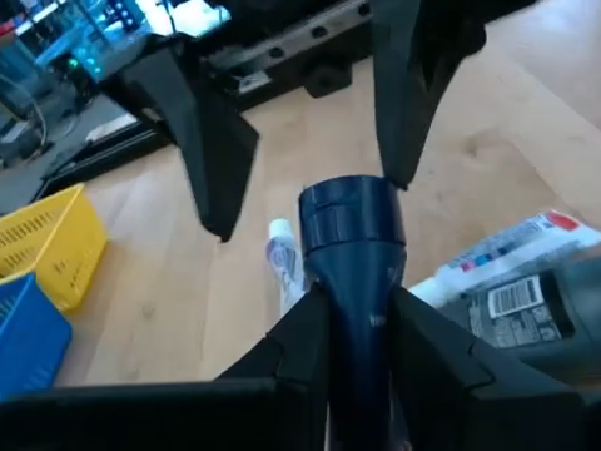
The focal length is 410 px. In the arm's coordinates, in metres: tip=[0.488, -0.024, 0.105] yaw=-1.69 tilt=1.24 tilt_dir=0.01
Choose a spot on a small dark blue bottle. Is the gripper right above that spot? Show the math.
Small dark blue bottle: at (351, 244)
Going straight down, the gripper lands at: (357, 300)
Gap right in the image ≈ 0.004 m
Gap up in the image ≈ 0.003 m
Image right, in the arm's axes = (cos(yaw), sin(yaw)) = (cos(-1.69), sin(-1.69)) = (-0.119, -0.993)
Image up, in the arm's axes = (-sin(yaw), cos(yaw)) = (0.993, -0.119)
Move = gap right · image right + gap up · image up = 0.004 · (-0.119, -0.993) + 0.003 · (0.993, -0.119) = (0.003, -0.004) m
Goal = tip + move = (0.488, -0.024) + (0.003, -0.004) = (0.491, -0.028) m
Distance to move = √(0.003² + (-0.004)²) = 0.005 m
Lined up (within 0.02 m)? 0.005 < 0.02, so yes
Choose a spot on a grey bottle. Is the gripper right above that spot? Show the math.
Grey bottle: at (599, 301)
Going straight down, the gripper lands at: (357, 300)
Gap right in the image ≈ 0.076 m
Gap up in the image ≈ 0.025 m
Image right, in the arm's axes = (cos(yaw), sin(yaw)) = (cos(-1.69), sin(-1.69)) = (-0.119, -0.993)
Image up, in the arm's axes = (-sin(yaw), cos(yaw)) = (0.993, -0.119)
Move = gap right · image right + gap up · image up = 0.076 · (-0.119, -0.993) + 0.025 · (0.993, -0.119) = (0.016, -0.078) m
Goal = tip + move = (0.488, -0.024) + (0.016, -0.078) = (0.504, -0.102) m
Distance to move = √(0.016² + (-0.078)²) = 0.080 m
Lined up (within 0.02 m)? 0.080 ≥ 0.02, so no
